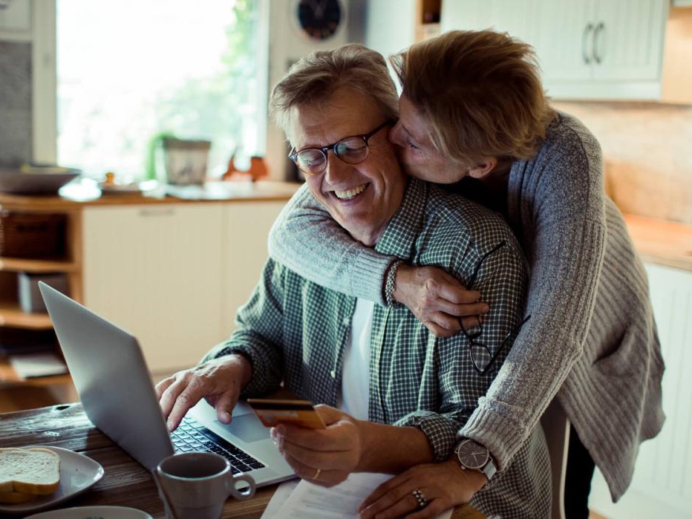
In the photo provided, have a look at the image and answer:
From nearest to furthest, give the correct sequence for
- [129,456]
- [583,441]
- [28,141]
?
[129,456], [583,441], [28,141]

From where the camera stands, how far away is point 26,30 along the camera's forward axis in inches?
149

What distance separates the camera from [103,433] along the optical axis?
146cm

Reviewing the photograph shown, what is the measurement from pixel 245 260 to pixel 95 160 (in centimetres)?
92

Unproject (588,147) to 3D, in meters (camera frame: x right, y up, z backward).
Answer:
(0.41, 0.19, -1.49)

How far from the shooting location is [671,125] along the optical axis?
131 inches

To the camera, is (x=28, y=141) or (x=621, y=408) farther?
(x=28, y=141)

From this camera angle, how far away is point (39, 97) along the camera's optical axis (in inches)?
152

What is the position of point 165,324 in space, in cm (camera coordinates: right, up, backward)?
(-80, -29, -389)

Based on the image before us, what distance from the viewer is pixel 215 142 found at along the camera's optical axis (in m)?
4.59

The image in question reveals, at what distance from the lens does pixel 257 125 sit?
4.68m

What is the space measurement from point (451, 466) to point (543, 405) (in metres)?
0.19

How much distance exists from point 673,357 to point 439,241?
150 centimetres

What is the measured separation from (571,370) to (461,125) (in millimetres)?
496

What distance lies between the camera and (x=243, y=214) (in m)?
3.98

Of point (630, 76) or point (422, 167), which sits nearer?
point (422, 167)

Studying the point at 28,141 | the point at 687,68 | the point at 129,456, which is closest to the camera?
the point at 129,456

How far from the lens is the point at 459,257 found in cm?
147

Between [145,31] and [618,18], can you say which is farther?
[145,31]

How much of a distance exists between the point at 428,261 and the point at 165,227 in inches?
96.3

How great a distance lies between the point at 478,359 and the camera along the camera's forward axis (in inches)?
55.6

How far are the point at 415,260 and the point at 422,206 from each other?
0.33ft

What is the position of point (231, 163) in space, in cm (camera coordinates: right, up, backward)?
(-59, 49, -448)
